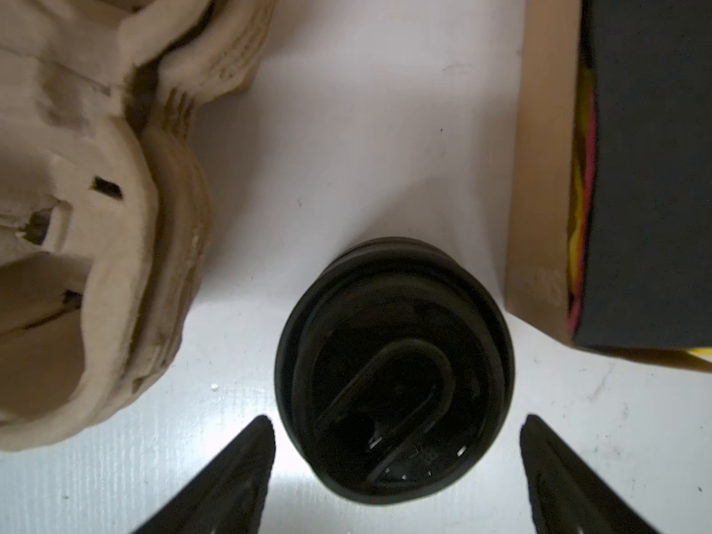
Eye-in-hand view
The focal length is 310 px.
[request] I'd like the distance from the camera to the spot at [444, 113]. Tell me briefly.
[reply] Roughly 14.6 centimeters.
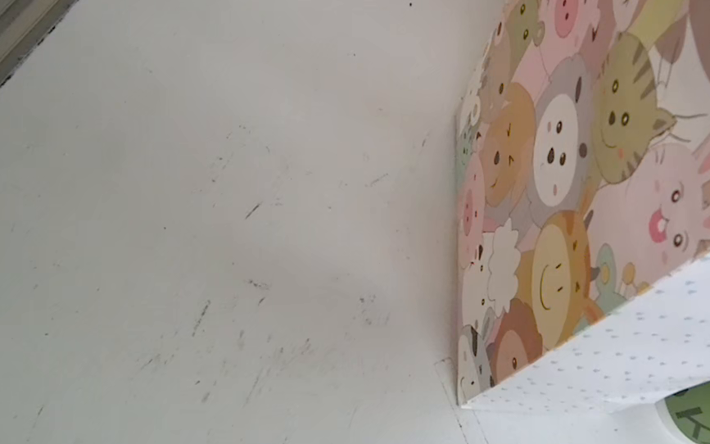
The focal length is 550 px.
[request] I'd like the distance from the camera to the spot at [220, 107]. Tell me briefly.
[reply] Roughly 39.1 centimeters.
